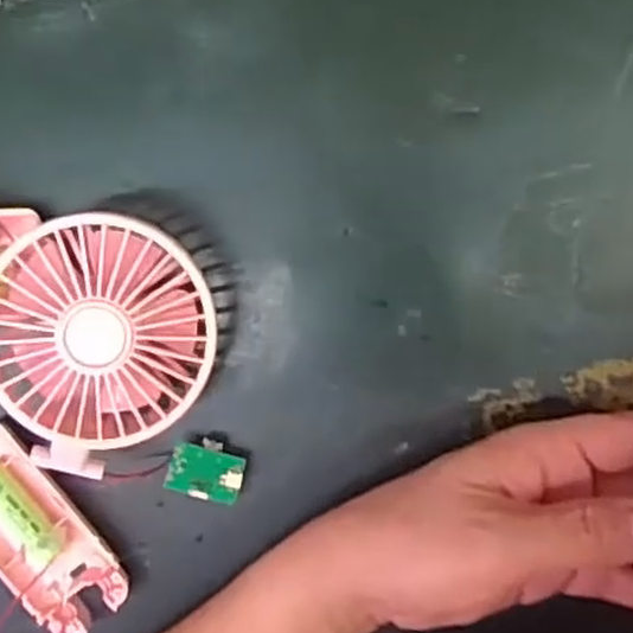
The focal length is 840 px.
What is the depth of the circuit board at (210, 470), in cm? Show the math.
Edges: (169, 460), (245, 477)
Physical size ≈ 3.2 cm
Apparent size = √((245 - 169)² + (477 - 460)²) = 78 px
Distance = focal length · physical size / apparent size = 840 · 3.2 / 78 = 34.5 cm
